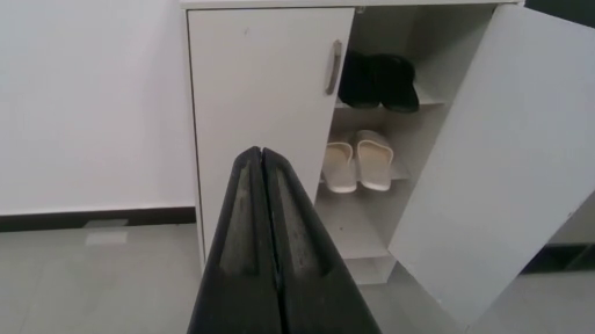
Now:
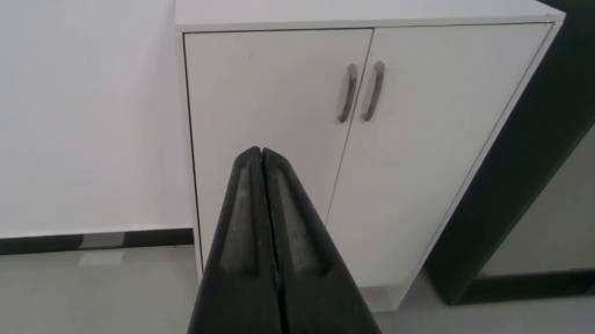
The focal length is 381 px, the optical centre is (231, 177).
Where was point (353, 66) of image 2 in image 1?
[337, 42]
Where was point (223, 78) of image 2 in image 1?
[222, 52]
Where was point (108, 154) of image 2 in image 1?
[116, 134]
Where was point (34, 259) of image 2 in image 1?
[44, 236]
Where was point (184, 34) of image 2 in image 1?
[188, 11]
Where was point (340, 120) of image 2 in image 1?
[327, 92]
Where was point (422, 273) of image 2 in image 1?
hidden
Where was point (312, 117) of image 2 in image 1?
[302, 90]
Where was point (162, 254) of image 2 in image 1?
[166, 232]
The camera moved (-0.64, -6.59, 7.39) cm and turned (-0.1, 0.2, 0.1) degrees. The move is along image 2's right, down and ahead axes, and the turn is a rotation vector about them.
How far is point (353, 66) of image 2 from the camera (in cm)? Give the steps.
Match in image 1: (337, 42)
Lens distortion: small
Corrected for the turn = (337, 42) rotated by (0.1, -0.2, -0.1) degrees = (335, 41)
Shift in y = 41 - 66 = -25 px
Pixels from centre = 41 - 177 = -136 px
Depth = (focal length * move down - pixels from centre * move ahead) / shift = (381 * (-6.59) - (-136) * 7.39) / (-25) = (-2510.79 - (-1005.04)) / (-25) = -1505.75 / (-25) = 60.2 cm
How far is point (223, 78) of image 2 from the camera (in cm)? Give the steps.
Match in image 1: (222, 52)
Lens distortion: small
Corrected for the turn = (222, 52) rotated by (0.1, -0.2, -0.1) degrees = (220, 51)
Shift in y = 51 - 78 = -27 px
Pixels from centre = 51 - 177 = -126 px
Depth = (focal length * move down - pixels from centre * move ahead) / shift = (381 * (-6.59) - (-126) * 7.39) / (-27) = (-2510.79 - (-931.14)) / (-27) = -1579.65 / (-27) = 58.5 cm
